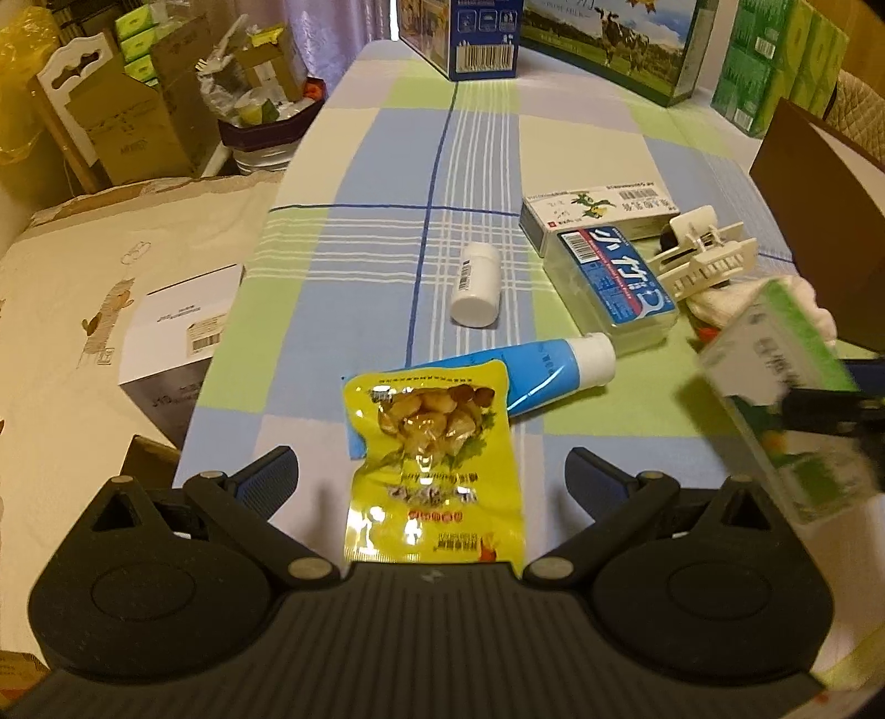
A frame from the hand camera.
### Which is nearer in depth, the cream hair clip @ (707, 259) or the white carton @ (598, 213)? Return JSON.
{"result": "cream hair clip"}

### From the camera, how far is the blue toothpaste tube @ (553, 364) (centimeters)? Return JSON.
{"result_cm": 19.9}

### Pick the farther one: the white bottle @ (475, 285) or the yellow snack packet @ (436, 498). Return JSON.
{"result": "white bottle"}

